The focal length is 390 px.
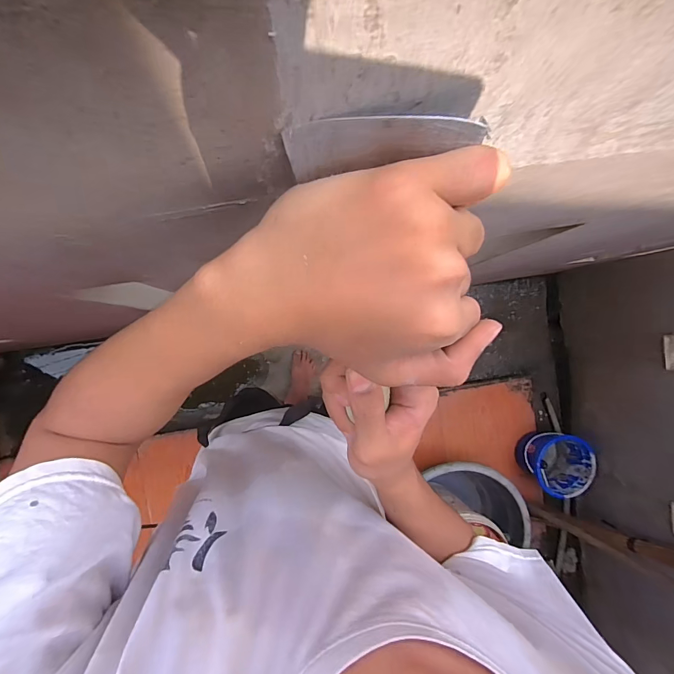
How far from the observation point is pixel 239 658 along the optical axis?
7.15 inches

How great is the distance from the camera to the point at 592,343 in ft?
4.907

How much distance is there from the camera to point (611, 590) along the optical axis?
4.827ft

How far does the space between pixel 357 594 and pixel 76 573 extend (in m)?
0.161

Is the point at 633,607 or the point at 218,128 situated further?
the point at 633,607

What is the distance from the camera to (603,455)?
1472 millimetres

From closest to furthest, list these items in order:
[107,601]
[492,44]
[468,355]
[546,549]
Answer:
[492,44] → [468,355] → [107,601] → [546,549]

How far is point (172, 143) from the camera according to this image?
14.4 centimetres

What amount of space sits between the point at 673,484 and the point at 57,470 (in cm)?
159.4

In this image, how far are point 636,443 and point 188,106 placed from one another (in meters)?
1.655

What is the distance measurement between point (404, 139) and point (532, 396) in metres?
1.756

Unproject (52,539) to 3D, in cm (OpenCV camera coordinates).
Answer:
(-15.6, 11.2, 20.3)

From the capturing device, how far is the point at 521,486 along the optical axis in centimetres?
169.4

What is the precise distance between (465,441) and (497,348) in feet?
1.385

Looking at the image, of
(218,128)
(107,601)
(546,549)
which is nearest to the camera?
(218,128)

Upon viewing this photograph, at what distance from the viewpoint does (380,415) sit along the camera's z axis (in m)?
0.239

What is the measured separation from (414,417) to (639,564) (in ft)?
4.938

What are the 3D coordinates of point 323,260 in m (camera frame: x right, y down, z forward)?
(-0.005, -0.030, 0.157)

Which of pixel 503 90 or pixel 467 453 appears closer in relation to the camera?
pixel 503 90

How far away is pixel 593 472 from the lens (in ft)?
4.850

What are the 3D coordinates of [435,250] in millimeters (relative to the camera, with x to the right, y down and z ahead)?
(35, -30, 141)

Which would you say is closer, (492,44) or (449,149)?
(492,44)

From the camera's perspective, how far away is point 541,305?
1683 millimetres
